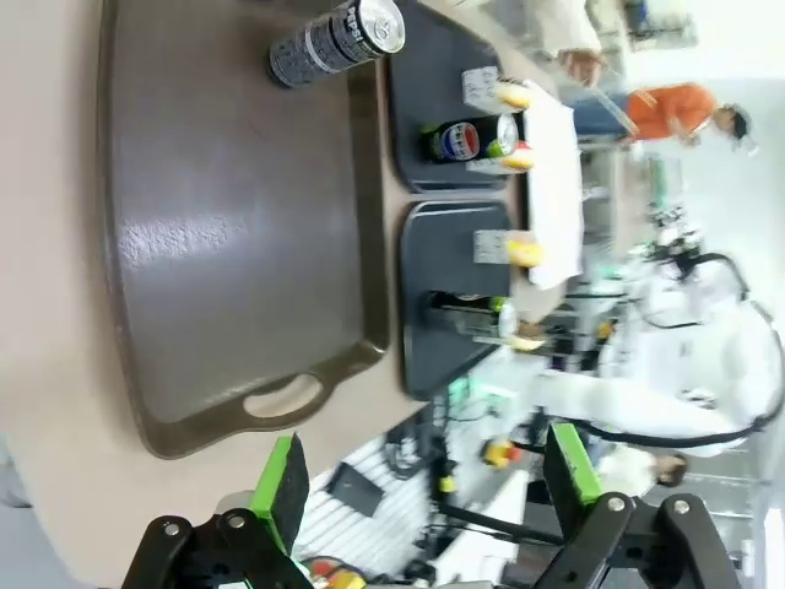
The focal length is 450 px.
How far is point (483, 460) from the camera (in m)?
1.200
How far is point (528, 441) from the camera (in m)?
2.543
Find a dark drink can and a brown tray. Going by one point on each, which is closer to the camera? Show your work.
Dark drink can: pixel (475, 315), depth ≈ 53.0 cm
Brown tray: pixel (243, 214), depth ≈ 34.4 cm
Compare the depths: 34.4 < 53.0
Answer: brown tray
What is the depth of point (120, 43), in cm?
23.7
